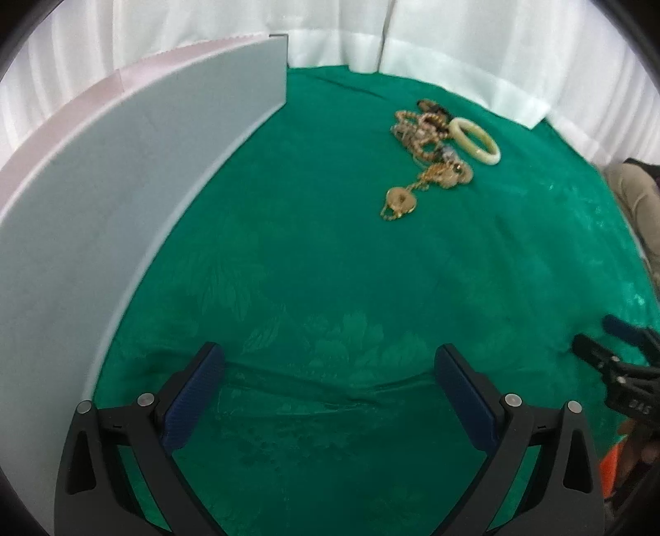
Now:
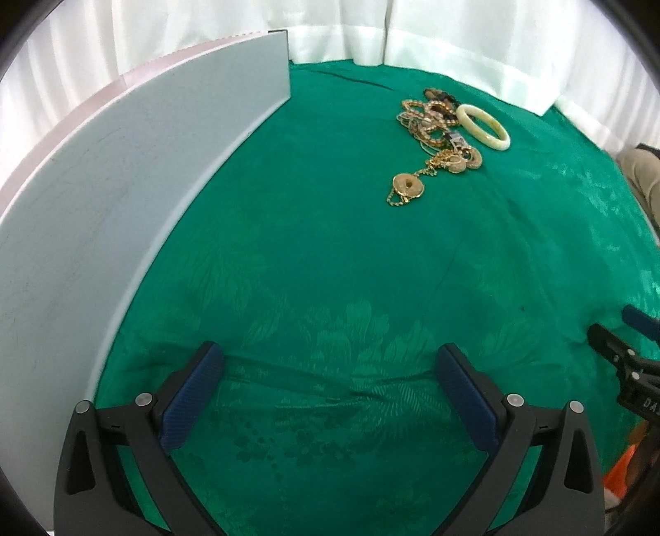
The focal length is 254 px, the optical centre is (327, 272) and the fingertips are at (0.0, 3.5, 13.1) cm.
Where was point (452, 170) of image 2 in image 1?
[444, 185]
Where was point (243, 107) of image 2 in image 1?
[241, 112]
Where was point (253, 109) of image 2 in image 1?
[251, 113]
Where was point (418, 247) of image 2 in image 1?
[410, 261]
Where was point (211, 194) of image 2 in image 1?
[209, 198]
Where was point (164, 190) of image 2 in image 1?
[162, 192]
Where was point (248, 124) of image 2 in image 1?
[245, 128]
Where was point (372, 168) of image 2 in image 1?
[366, 180]
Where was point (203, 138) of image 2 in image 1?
[201, 142]
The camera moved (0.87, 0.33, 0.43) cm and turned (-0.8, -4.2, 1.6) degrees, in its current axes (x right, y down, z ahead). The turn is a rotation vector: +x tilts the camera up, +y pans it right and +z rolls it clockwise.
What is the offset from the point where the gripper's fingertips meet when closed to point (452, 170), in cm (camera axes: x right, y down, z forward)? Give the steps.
Same point in image 1: (444, 185)
Lens distortion: too large to triangulate
Depth by eye ≈ 18.4 cm
Right of the camera ≈ 10.7 cm
Down from the camera ≈ -8.6 cm
Offset = (right, down, depth) - fingertips = (10.7, -8.6, 18.4) - (0.0, 3.5, 13.1) = (10.7, -12.1, 5.3) cm
Is that point where the fingertips would close? no
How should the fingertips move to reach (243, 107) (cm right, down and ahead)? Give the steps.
Same point in image 1: (241, 112)
Lens distortion: significant, but it mostly cancels in the depth
Without the rotation = (241, 112) rotated by (0.8, 4.2, -1.6) degrees = (256, 113)
Parallax in x = 256 - 243 = 13 px
Pixels from centre = 256 - 327 = -71 px
Depth = (focal length * move right - pixels from centre * move ahead) / parallax = (254 * 0.87 - (-71) * 0.43) / 13 = (220.98 - (-30.53)) / 13 = 251.51 / 13 = 19.3 cm
Right of the camera ≈ -8.0 cm
Down from the camera ≈ -15.6 cm
Offset = (right, down, depth) - fingertips = (-8.0, -15.6, 19.3) - (0.0, 3.5, 13.1) = (-8.0, -19.1, 6.2) cm
Is that point where the fingertips would close? no
